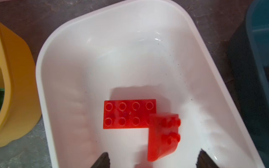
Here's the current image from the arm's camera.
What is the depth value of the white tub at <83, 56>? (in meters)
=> Close to 0.188 m.
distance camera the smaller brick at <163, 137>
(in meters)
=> The camera is 0.144 m from the smaller brick at <163, 137>.
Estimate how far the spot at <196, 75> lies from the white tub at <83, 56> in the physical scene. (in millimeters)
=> Approximately 141 mm.
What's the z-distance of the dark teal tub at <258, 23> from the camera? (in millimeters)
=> That's 176 mm.
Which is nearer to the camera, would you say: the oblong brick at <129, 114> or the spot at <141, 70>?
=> The oblong brick at <129, 114> sits closer.
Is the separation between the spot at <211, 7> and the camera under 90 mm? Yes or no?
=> no
